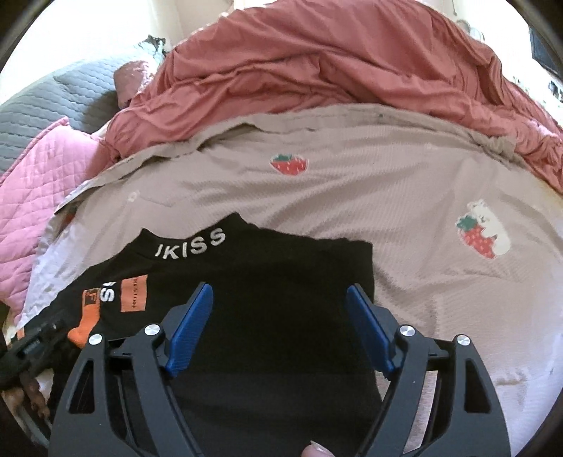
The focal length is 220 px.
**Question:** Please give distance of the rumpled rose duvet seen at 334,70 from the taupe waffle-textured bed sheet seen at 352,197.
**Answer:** approximately 13.4 inches

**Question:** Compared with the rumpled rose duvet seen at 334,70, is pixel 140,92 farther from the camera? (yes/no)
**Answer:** yes

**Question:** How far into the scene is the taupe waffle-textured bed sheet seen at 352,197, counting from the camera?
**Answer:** approximately 10.1 inches

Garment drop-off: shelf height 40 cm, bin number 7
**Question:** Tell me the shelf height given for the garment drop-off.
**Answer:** The shelf height for the garment drop-off is 40 cm.

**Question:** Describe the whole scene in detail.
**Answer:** A black long-sleeved top with white lettering and orange patches on a sleeve lies on a bed with a pale sheet decorated with strawberries. A rumpled reddish-pink cover is bunched up behind it, with pink and grey quilted fabric off to the left. Two black gripper fingers with blue inner pads reach in from the bottom, and part of a hand shows at the lower left.

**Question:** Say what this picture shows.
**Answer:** The picture shows a gripper reaching toward a black long-sleeved top laid out on a bed with a pale sheet and a bunched-up reddish-pink cover.

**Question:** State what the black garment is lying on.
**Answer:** The black garment is lying on the pale strawberry-patterned sheet on the bed.

